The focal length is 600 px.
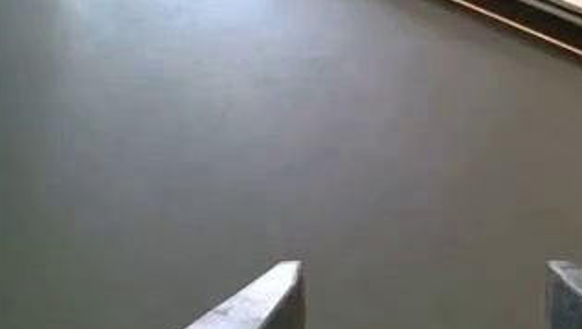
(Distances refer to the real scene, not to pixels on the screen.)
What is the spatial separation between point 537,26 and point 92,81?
0.314 m

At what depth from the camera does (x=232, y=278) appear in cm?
31.0

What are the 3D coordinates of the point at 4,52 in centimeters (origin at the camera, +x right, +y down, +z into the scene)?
(-19.5, -7.7, 44.7)

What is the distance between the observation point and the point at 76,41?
0.451 meters

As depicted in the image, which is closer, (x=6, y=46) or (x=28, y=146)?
(x=28, y=146)

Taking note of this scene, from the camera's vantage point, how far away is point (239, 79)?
1.347ft

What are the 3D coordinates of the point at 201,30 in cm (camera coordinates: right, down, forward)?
(-6.3, -9.7, 44.9)

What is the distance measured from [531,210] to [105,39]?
315 mm

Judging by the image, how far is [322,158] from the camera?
358 millimetres

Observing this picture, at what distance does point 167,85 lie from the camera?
41.1 cm

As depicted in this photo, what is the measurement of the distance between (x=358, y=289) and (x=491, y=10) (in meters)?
0.260

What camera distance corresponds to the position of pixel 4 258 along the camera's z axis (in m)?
0.330

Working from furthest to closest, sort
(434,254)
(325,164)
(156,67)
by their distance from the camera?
(156,67) → (325,164) → (434,254)

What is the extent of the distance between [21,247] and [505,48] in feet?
1.081

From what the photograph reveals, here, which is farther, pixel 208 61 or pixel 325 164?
pixel 208 61

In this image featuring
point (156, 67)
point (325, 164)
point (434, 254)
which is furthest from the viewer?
point (156, 67)

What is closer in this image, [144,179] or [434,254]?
[434,254]

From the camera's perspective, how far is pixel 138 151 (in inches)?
14.69

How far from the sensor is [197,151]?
14.54 inches

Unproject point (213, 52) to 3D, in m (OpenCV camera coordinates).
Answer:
(-0.051, -0.078, 0.432)

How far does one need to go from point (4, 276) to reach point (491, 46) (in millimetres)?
332

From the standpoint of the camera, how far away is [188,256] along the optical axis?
0.321m

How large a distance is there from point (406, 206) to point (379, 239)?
0.089 feet
